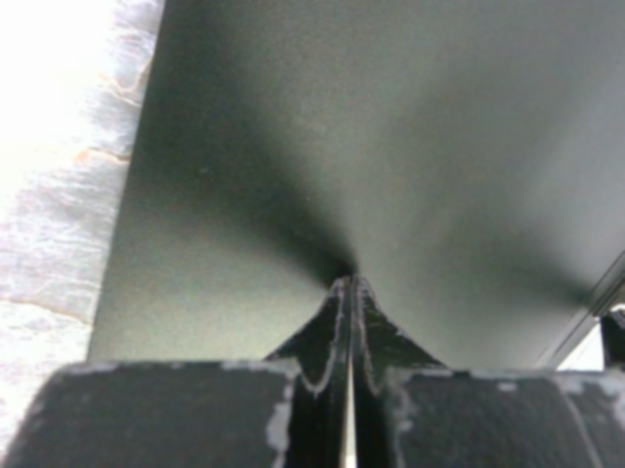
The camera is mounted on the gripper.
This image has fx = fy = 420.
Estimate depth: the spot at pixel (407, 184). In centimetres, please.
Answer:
13.5 centimeters.
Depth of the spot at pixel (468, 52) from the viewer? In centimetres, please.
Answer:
11.4 centimeters.
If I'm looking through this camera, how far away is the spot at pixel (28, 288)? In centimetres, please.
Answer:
11.5 centimeters.
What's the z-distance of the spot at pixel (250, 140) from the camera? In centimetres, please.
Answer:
11.1 centimeters.
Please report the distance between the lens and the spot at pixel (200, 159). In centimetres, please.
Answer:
11.0 centimeters.
